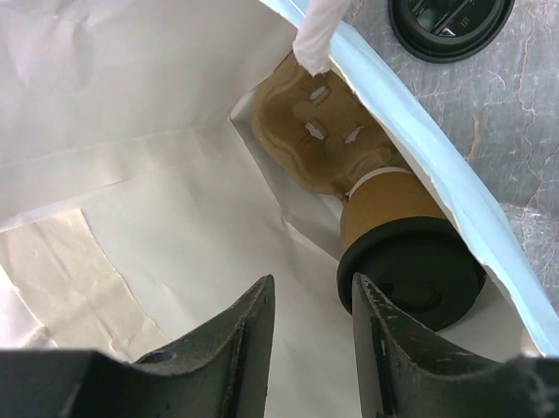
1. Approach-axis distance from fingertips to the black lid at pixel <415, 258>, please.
Along the tool axis, the black lid at pixel <415, 258> sits beyond the tool tip by 43mm.
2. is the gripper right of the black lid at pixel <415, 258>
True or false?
False
